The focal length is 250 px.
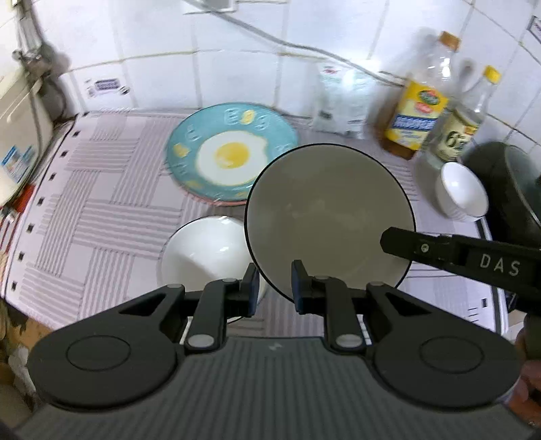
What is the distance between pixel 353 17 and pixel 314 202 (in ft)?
1.11

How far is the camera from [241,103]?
410 millimetres

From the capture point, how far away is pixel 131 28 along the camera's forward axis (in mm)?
299

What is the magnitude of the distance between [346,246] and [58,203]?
0.47 meters

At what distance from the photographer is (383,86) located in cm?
40.1

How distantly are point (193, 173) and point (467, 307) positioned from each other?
0.51m

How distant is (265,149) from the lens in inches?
15.55

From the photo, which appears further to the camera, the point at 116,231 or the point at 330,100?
the point at 330,100

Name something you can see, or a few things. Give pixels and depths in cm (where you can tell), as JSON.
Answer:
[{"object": "blue fried-egg plate", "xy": [232, 153], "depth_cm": 38.7}, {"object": "small white bowl", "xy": [462, 191], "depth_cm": 40.5}, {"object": "plastic bag", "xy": [341, 98], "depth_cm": 38.8}, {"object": "dark pot", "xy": [507, 183]}]

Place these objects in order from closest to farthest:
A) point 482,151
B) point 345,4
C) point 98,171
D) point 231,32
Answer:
1. point 345,4
2. point 231,32
3. point 98,171
4. point 482,151

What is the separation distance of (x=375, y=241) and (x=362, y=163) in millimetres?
58

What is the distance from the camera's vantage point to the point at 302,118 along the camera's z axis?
0.48 metres

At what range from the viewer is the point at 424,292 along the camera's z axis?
327mm

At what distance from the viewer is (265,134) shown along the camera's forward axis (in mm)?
407

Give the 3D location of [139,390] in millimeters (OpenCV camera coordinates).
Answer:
(-30, 39, 41)

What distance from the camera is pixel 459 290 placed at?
0.33 m

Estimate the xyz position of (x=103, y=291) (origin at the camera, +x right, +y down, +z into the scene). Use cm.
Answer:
(-23.5, 10.6, 28.3)

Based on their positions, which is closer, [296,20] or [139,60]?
[296,20]
